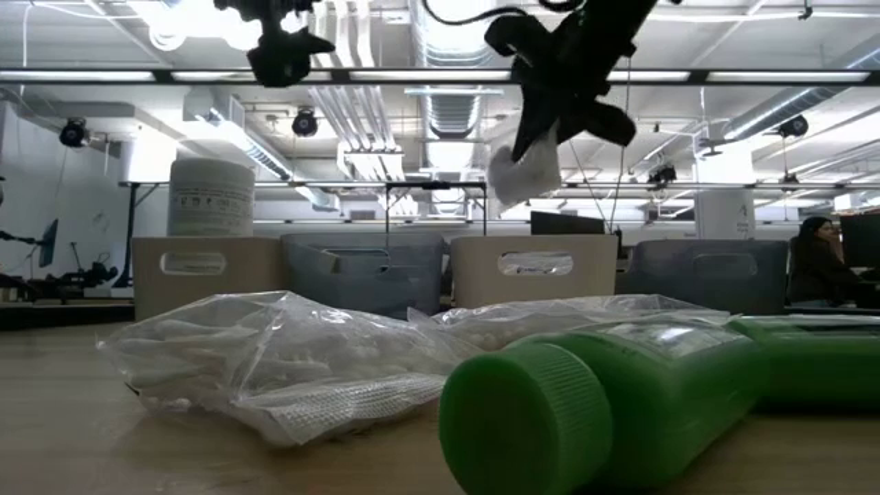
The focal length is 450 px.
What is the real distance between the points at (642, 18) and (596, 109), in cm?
8.6
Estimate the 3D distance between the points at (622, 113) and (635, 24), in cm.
7.9
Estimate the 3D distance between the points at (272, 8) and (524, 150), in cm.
30.0
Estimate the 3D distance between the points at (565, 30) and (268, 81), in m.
0.320
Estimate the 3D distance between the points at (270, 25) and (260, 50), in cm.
2.8
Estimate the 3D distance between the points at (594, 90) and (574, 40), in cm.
5.1
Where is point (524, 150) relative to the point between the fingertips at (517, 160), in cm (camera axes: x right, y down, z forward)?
0.5, -0.7, -1.3
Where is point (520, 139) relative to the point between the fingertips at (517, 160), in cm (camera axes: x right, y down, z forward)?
0.1, -1.8, -1.1
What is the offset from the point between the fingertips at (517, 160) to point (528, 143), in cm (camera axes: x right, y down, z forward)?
0.8, -1.3, -1.7
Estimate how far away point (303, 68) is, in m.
0.536
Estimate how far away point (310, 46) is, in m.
0.453
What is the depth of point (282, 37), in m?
0.472
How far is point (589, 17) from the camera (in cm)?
40.4
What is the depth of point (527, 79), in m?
0.421
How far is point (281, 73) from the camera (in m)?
0.520
